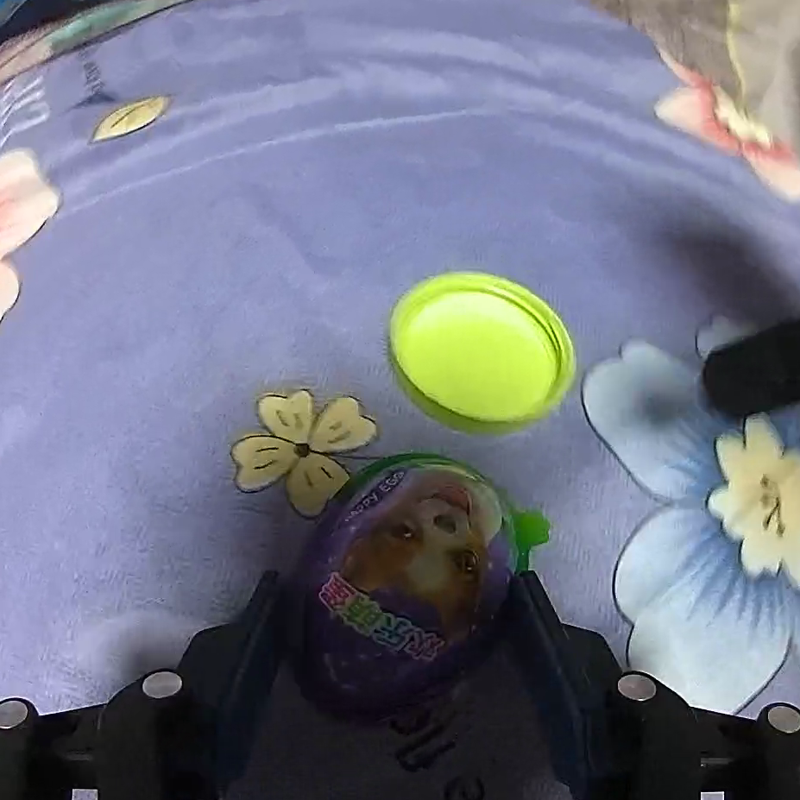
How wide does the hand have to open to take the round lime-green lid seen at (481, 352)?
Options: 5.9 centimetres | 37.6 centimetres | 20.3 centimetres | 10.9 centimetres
5.9 centimetres
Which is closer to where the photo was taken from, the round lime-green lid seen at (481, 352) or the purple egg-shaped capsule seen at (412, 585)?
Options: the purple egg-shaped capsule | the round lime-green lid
the purple egg-shaped capsule
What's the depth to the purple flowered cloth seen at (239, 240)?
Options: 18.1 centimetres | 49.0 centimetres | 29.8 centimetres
18.1 centimetres
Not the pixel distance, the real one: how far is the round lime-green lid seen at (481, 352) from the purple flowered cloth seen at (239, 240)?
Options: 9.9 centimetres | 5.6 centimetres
9.9 centimetres
